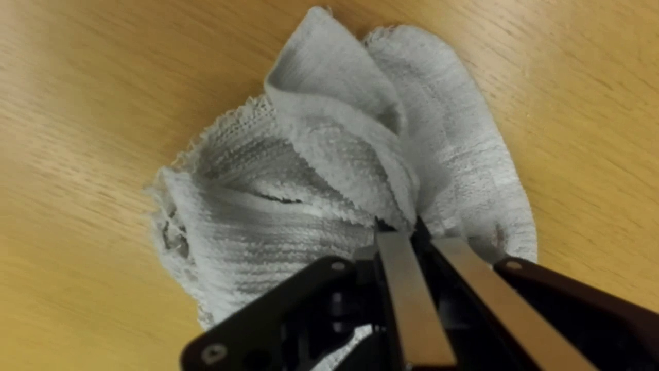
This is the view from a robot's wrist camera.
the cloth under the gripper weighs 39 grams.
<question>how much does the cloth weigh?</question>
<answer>39 grams</answer>
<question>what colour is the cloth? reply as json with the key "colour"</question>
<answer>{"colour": "white"}</answer>
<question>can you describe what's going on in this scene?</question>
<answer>a robot gripper is reaching down onto a piece of ribbed fabric that's bunched up on a wooden surface. the gripper has dark parts with two lighter metallic strips, and it comes in from the bottom of the view. nothing else is lying on the surface.</answer>
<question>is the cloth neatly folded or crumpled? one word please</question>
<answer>crumpled</answer>
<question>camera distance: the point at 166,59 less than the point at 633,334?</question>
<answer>Nope.</answer>
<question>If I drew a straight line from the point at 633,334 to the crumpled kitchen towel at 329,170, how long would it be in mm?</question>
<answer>Approximately 109 millimeters.</answer>
